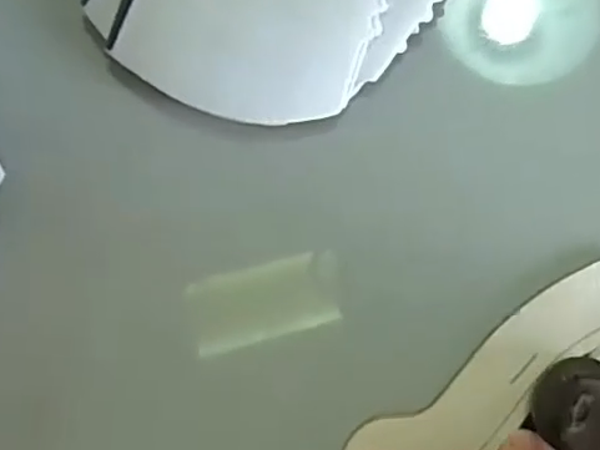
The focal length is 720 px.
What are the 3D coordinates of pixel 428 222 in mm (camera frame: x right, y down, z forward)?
(43, -1, 235)

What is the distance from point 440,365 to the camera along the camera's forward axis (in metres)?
0.227

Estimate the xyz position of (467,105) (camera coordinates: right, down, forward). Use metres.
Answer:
(0.056, -0.040, 0.237)

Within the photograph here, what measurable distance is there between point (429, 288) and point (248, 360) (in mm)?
63

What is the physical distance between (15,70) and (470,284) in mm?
164

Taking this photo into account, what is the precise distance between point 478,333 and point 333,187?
67 mm

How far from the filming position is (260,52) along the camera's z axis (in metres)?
0.228

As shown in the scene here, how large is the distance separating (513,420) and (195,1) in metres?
0.164

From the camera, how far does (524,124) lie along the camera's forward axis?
0.774 ft

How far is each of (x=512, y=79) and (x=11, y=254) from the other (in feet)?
0.570

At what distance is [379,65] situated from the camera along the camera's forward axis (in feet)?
0.755

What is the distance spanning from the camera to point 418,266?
235 millimetres

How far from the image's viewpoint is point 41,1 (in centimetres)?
25.3

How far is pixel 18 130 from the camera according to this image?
0.247 meters

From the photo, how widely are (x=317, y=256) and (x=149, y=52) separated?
83 mm

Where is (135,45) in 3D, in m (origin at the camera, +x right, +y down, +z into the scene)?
(-0.050, -0.056, 0.235)

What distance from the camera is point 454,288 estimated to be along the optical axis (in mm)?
230

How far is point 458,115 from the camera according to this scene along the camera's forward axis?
0.237 metres
